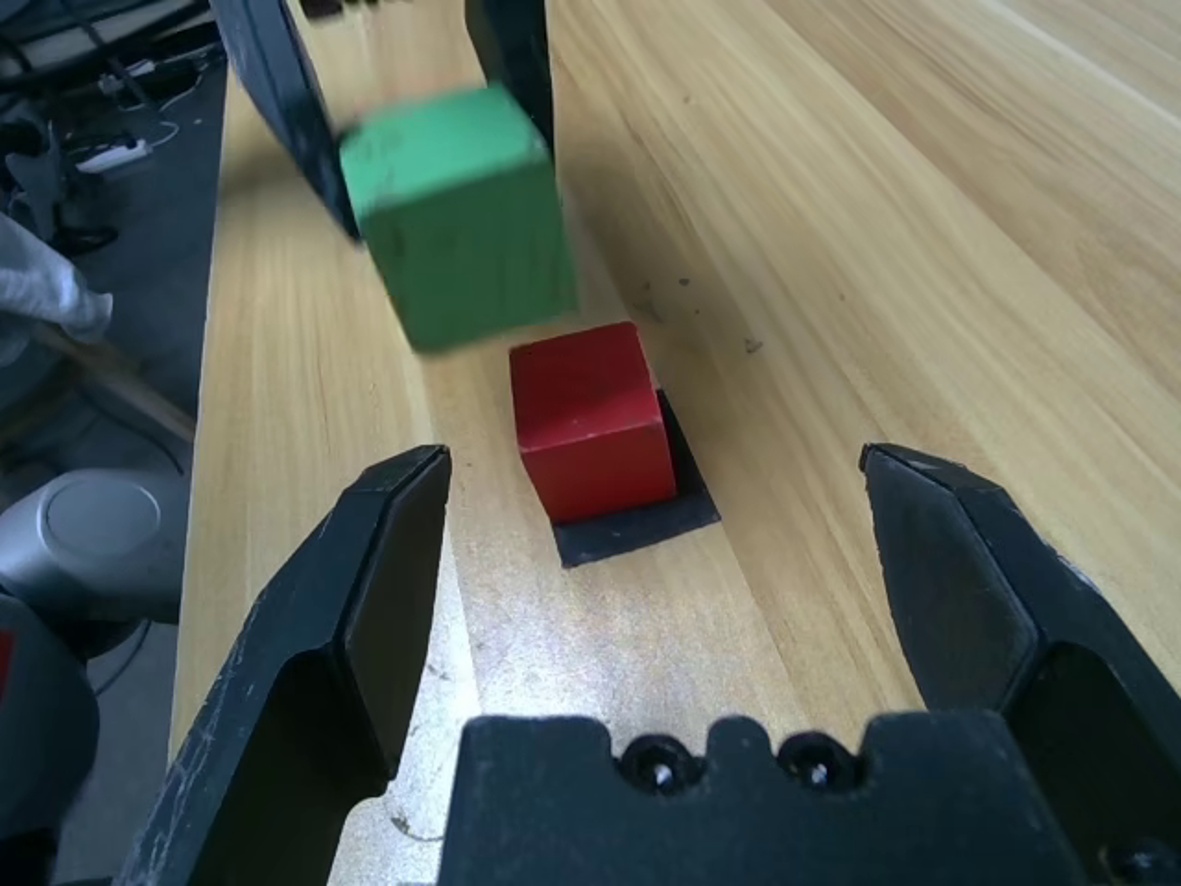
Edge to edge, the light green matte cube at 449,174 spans 41 millimeters.
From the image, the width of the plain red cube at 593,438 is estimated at 39 millimeters.
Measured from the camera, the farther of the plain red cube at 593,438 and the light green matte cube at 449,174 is the plain red cube.
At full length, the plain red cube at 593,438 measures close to 55 millimeters.
